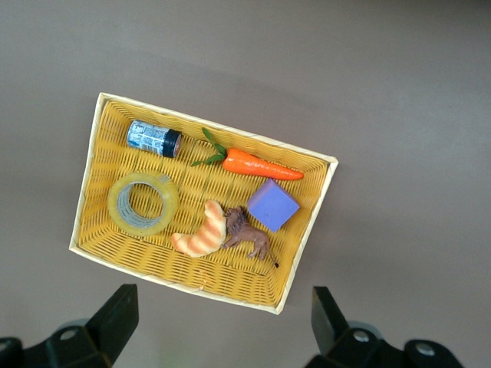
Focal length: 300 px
If this photo were mirrored left to right, would the tape end up on the right half?
Answer: Yes
Which direction, right or left, would a camera pan that heads away from the tape?
Answer: Right
